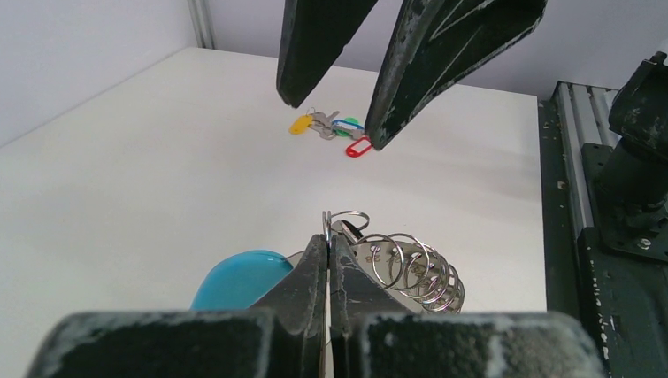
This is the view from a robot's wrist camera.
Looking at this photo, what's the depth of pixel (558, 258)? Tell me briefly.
Roughly 38.3 cm.
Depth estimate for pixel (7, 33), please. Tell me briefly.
It's about 51.1 cm away.
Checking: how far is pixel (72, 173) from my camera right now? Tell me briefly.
Close to 48.1 cm.
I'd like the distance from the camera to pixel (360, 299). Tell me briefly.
Depth: 8.5 cm.
